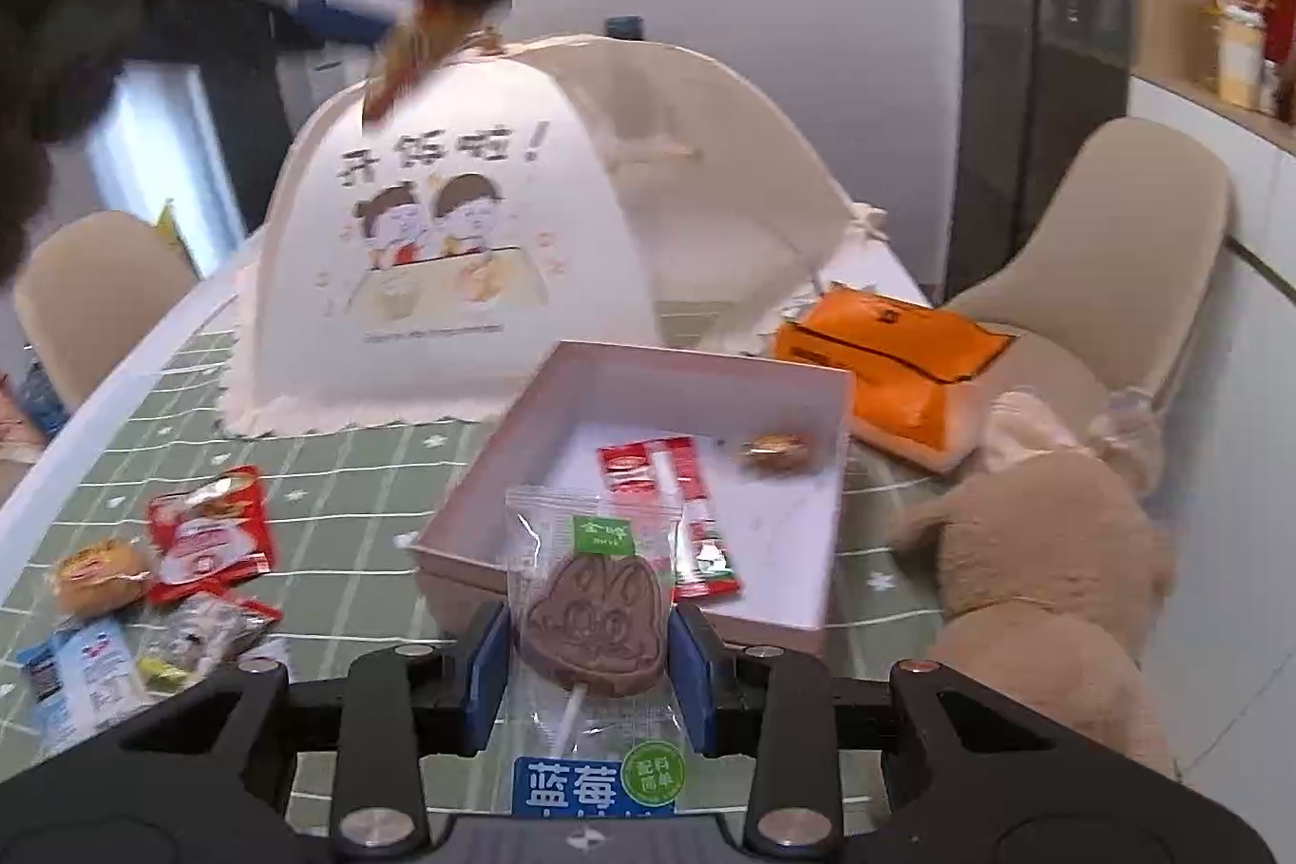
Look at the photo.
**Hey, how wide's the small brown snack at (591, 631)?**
0.027 metres

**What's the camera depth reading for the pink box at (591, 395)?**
0.475 metres

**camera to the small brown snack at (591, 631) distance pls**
0.136 metres

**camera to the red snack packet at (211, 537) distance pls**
0.429 metres

